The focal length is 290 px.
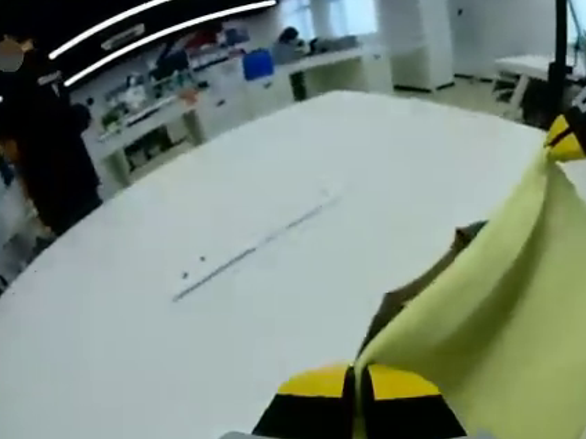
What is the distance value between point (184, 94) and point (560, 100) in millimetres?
2316

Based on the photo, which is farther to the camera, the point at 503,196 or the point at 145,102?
the point at 145,102

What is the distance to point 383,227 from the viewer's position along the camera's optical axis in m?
0.333

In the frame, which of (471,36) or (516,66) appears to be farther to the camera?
(471,36)

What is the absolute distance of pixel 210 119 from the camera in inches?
81.46

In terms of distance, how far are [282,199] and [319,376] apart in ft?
1.204

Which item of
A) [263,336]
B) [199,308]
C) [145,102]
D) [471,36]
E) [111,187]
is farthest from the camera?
[145,102]

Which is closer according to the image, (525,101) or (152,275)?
(152,275)

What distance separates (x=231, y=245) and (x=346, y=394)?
1.053 ft

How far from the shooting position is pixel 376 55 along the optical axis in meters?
2.546

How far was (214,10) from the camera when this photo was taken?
181.34 inches

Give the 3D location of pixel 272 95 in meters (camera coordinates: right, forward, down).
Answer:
(-0.197, 2.229, -0.993)

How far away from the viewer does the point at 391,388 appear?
0.081 metres

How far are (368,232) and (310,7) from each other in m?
6.084

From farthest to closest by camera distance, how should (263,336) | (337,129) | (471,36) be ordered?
(471,36) > (337,129) > (263,336)

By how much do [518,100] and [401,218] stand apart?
196.8 centimetres

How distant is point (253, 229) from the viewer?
1.324 ft

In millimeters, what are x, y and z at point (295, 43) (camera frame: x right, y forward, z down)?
(-87, 3306, -2263)

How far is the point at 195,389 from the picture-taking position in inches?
8.93

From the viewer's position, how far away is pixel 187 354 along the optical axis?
0.862ft

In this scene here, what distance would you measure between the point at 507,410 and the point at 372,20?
199.36 inches

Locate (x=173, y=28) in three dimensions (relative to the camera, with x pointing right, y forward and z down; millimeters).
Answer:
(-2536, 4474, -3669)

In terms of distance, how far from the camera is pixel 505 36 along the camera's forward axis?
2811 millimetres
